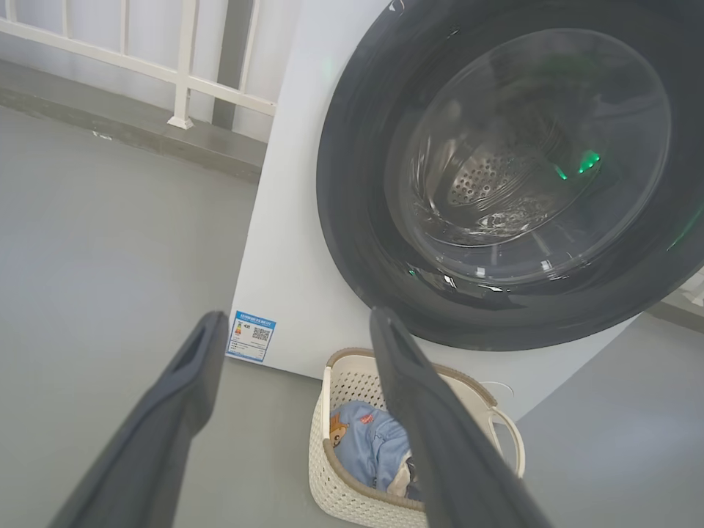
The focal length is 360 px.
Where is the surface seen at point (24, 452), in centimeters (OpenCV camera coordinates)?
(-38.3, 22.4, 37.6)

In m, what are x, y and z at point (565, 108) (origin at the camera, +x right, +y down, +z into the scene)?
(0.235, -0.172, 0.422)

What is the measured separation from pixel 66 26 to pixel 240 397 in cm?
111.4

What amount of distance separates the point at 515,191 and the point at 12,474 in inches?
27.13

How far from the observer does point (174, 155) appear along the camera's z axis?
3.454 feet

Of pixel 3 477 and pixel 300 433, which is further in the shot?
pixel 300 433

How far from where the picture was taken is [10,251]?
58.0cm

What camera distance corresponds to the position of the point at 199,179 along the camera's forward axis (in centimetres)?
102.0

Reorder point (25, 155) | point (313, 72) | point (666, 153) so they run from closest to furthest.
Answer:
point (313, 72) < point (666, 153) < point (25, 155)

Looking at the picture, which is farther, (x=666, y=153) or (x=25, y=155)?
(x=25, y=155)

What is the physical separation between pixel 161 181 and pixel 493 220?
854 mm

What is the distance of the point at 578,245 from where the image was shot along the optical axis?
0.500m

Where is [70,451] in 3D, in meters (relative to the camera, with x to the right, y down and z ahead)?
(-0.341, 0.229, 0.399)

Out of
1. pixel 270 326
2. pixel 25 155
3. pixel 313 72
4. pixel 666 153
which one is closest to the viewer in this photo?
pixel 313 72

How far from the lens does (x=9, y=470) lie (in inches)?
14.06

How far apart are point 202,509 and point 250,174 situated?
831mm

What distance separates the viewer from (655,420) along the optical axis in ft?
3.152

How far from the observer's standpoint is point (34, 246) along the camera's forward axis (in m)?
0.611

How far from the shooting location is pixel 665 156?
41.6cm

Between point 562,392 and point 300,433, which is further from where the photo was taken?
point 562,392

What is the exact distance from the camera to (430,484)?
0.231 ft

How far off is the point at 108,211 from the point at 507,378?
0.884 metres

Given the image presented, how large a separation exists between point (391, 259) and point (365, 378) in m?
0.230
